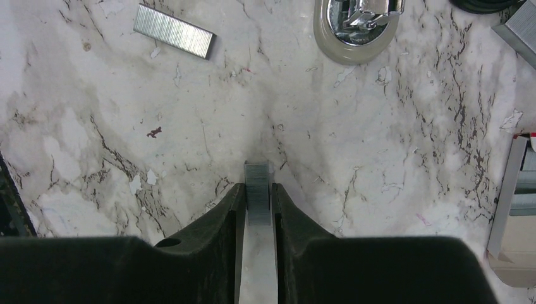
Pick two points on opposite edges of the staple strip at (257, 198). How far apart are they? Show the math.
Real size ~ 3.6 cm
Opposite edges: (256, 163), (259, 225)
Apparent size = sqrt((259 - 256)**2 + (225 - 163)**2) = 62 px
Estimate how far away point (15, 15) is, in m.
0.14
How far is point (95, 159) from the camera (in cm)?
15.3
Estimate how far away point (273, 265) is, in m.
0.17
